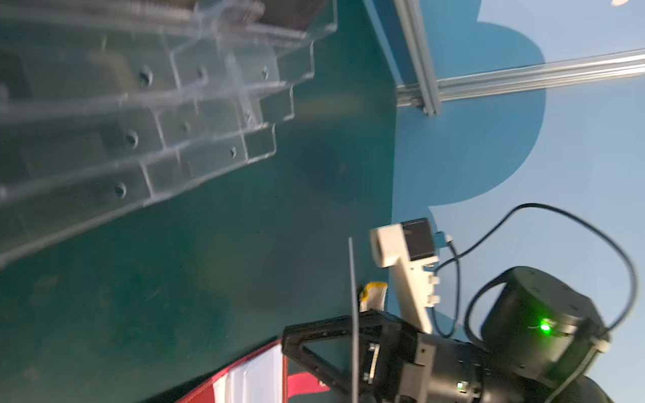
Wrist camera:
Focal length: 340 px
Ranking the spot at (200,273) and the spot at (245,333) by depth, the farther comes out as the spot at (245,333).
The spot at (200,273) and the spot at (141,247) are 5.0 cm apart.
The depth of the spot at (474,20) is 59.0 cm.
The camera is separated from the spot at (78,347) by 18.1 cm.
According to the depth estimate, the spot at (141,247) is 21.1 cm from the camera.
